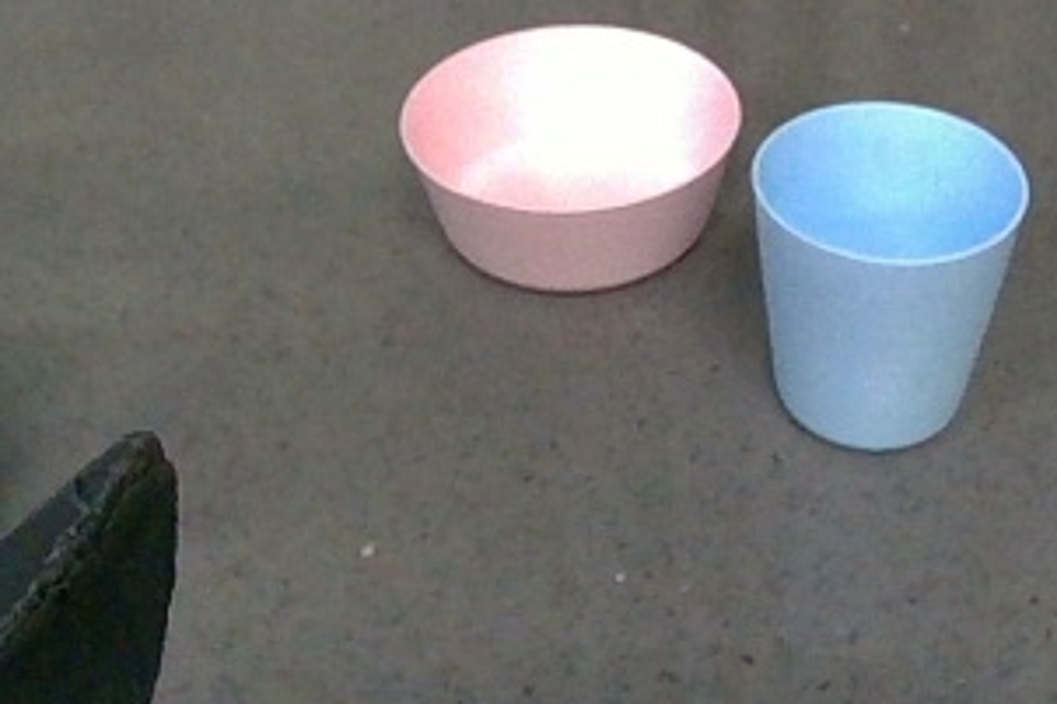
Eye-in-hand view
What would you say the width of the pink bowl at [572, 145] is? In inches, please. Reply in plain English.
Approximately 4.5 inches.
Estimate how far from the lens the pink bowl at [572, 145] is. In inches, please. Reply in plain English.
About 21.8 inches from the camera.
